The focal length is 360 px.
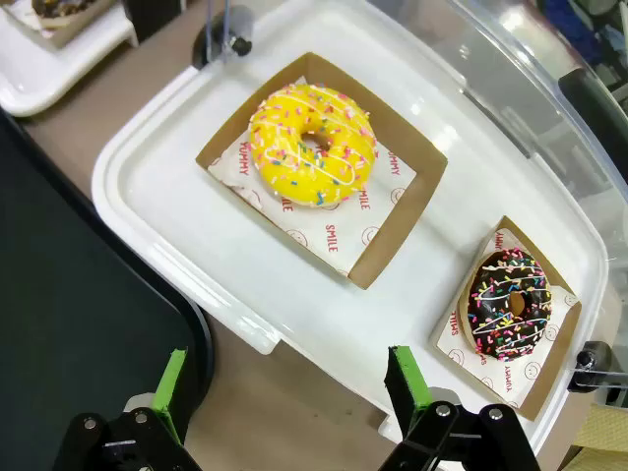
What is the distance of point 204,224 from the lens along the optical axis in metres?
0.238

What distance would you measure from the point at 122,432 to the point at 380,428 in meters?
0.192

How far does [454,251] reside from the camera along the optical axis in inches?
10.07

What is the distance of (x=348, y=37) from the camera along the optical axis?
28.6 centimetres

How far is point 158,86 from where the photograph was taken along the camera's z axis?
25.5 centimetres

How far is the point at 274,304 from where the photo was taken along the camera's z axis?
0.760 ft

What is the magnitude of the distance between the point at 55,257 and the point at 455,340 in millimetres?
292

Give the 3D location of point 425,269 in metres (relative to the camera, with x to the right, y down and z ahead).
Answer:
(0.081, 0.025, 0.251)

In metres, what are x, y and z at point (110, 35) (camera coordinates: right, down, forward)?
(-0.172, -0.173, 0.239)

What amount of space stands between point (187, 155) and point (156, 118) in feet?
0.124

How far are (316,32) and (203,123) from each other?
13.1cm

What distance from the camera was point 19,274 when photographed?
0.192 meters

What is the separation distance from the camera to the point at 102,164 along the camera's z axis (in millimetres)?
215

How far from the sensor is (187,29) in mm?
266

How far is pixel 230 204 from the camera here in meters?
0.244

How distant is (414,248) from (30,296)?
28.0cm

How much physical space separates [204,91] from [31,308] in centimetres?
20.7

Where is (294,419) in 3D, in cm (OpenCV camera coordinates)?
(-1.3, 12.5, 22.3)
